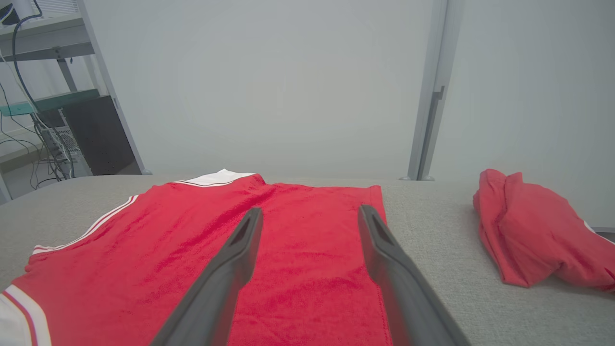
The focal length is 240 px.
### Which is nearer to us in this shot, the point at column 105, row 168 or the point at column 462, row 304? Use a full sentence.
Between the point at column 105, row 168 and the point at column 462, row 304, the one that comes first in depth is the point at column 462, row 304.

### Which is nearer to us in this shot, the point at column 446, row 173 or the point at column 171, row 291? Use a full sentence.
Between the point at column 446, row 173 and the point at column 171, row 291, the one that comes first in depth is the point at column 171, row 291.

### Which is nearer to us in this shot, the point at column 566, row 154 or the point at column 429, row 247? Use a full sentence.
Between the point at column 566, row 154 and the point at column 429, row 247, the one that comes first in depth is the point at column 429, row 247.

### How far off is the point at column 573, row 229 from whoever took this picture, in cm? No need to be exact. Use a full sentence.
From the viewpoint of this photo, the point at column 573, row 229 is 23 centimetres away.

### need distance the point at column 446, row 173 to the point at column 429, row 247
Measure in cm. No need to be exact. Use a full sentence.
As the crow flies, the point at column 446, row 173 to the point at column 429, row 247 is 55 centimetres.

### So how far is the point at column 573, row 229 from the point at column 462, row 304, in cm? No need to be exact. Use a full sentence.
Taking depth into account, the point at column 573, row 229 and the point at column 462, row 304 are 15 centimetres apart.

